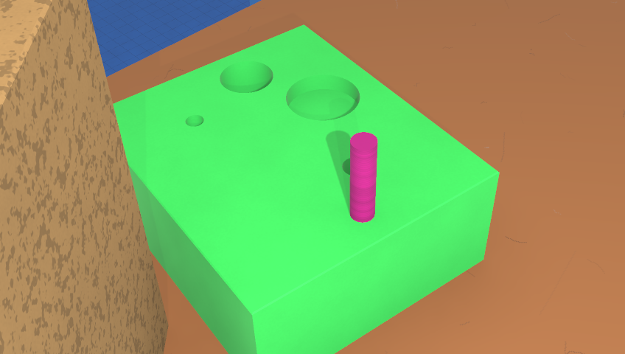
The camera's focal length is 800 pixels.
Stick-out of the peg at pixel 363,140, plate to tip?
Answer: about 3cm
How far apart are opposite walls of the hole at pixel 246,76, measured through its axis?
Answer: about 2cm
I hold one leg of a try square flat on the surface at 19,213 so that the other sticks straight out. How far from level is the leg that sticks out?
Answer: about 0 degrees
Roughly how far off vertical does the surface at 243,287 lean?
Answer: about 90 degrees
